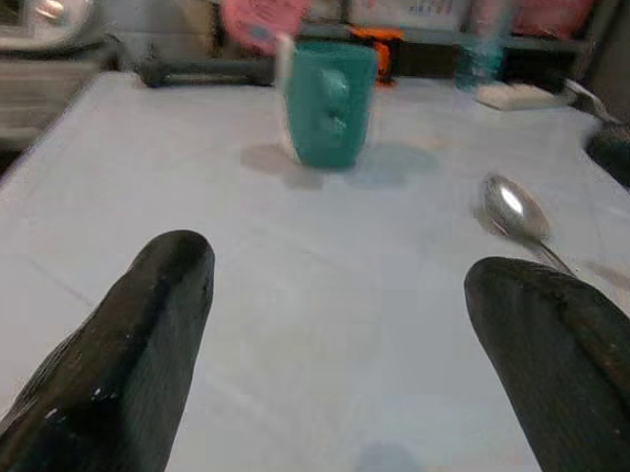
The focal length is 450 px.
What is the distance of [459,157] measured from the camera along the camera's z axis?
45.1 centimetres

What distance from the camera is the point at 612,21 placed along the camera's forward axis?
2.887ft

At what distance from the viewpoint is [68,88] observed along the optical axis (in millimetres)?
570

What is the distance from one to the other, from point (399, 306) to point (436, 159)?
0.246 m

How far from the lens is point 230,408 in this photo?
168 millimetres

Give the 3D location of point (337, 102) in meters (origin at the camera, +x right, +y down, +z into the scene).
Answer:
(0.016, -0.098, 0.326)

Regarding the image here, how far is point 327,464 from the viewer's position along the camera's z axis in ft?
0.498

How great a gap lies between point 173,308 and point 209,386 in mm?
112

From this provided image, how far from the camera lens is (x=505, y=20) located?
0.732 meters

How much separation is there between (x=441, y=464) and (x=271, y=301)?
107mm

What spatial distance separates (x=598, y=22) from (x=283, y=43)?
847 millimetres

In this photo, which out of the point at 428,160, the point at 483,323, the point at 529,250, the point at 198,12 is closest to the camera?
the point at 483,323

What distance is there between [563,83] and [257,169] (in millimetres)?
607

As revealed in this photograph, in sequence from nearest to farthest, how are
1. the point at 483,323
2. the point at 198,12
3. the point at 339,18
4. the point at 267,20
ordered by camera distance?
the point at 483,323, the point at 267,20, the point at 339,18, the point at 198,12

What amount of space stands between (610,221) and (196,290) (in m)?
0.362

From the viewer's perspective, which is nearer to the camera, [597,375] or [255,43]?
[597,375]

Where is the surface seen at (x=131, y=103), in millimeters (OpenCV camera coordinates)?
(-225, -164, 547)

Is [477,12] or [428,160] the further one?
[477,12]

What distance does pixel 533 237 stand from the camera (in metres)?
0.296

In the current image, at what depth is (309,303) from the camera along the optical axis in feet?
0.744

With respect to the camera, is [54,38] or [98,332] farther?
[54,38]

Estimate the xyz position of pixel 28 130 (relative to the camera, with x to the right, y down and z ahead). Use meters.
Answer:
(-0.275, -0.101, 0.424)

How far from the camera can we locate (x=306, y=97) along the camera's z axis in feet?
1.114
